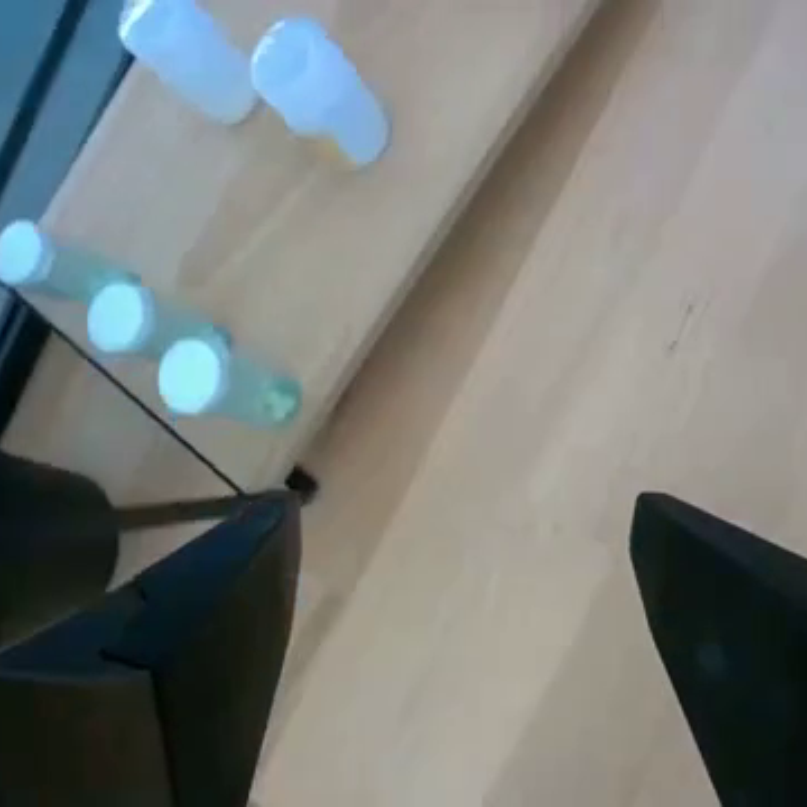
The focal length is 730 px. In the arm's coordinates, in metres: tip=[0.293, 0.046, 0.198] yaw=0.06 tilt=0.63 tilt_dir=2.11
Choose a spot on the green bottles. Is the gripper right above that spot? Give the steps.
Green bottles: at (124, 314)
Where the gripper would land: (586, 550)
Gap right in the image ≈ -0.152 m
Gap up in the image ≈ 0.085 m
Image right, in the arm's axes = (cos(yaw), sin(yaw)) = (cos(0.06), sin(0.06)) = (0.998, 0.060)
Image up, in the arm's axes = (-sin(yaw), cos(yaw)) = (-0.060, 0.998)
Move = gap right × image right + gap up × image up = -0.152 × (0.998, 0.060) + 0.085 × (-0.060, 0.998) = (-0.157, 0.076) m
Target = tip + move = (0.293, 0.046) + (-0.157, 0.076) = (0.136, 0.122) m
Distance to move = √((-0.157)² + 0.076²) = 0.174 m
Lined up (within 0.02 m)? 0.174 ≥ 0.02, so no
